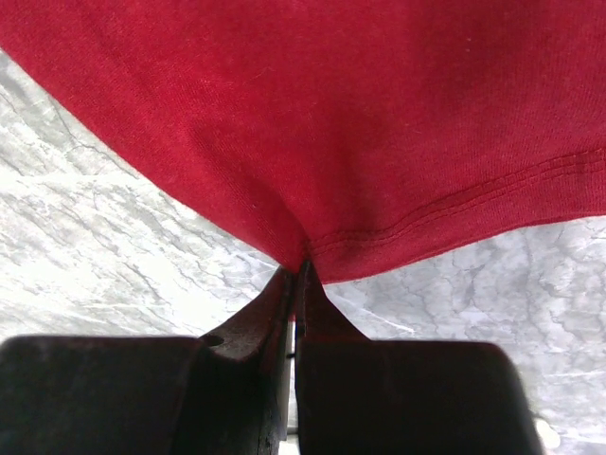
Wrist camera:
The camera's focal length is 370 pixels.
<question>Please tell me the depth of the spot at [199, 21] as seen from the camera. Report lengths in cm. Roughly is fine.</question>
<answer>Somewhere near 9 cm.</answer>
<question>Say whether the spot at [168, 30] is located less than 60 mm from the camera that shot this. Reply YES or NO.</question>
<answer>NO</answer>
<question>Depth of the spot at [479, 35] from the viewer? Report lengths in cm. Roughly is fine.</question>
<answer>9 cm.</answer>
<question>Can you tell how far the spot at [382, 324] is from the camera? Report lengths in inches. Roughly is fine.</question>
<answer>The spot at [382, 324] sits about 7 in away.</answer>
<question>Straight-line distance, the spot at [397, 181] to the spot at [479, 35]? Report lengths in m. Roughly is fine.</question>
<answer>Looks like 0.04 m.</answer>
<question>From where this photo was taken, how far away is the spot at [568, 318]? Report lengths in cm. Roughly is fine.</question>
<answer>Its depth is about 16 cm.</answer>
